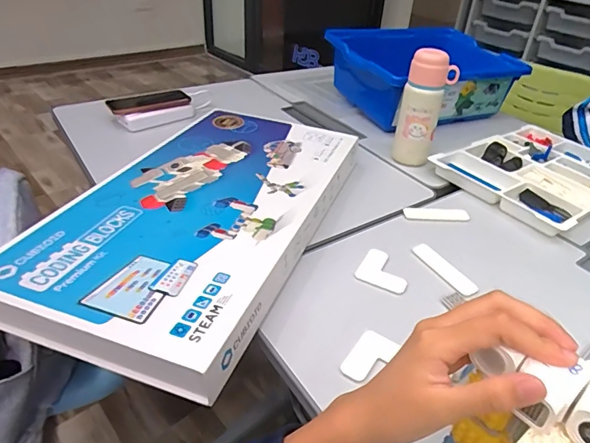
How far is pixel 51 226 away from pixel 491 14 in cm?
246.8

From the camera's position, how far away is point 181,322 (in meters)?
0.438

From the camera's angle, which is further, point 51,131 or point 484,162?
point 51,131

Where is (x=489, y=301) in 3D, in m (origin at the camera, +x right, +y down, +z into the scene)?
(0.121, 0.050, 0.268)

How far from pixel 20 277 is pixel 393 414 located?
40.8cm

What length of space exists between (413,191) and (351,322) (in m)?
0.307

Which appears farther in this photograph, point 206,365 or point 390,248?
point 390,248

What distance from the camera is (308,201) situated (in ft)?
2.047

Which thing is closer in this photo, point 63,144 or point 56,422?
point 56,422

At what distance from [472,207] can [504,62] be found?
0.522 m

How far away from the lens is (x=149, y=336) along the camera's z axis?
1.380ft

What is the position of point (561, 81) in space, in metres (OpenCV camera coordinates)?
(0.870, -0.457, 1.386)

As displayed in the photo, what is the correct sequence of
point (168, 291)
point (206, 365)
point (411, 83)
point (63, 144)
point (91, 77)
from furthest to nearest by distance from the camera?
1. point (91, 77)
2. point (63, 144)
3. point (411, 83)
4. point (168, 291)
5. point (206, 365)

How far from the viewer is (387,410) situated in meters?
0.273

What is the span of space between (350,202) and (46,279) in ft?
1.439

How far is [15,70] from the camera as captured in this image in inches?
95.91

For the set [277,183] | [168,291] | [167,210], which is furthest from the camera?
[277,183]

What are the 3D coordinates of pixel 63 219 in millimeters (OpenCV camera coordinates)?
(-285, -2, 561)

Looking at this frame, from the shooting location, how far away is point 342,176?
0.778m

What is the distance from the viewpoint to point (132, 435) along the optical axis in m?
1.041

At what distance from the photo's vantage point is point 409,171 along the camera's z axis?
2.751 ft

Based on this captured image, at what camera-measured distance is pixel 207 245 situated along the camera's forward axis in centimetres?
53.9

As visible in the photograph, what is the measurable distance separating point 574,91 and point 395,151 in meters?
0.941
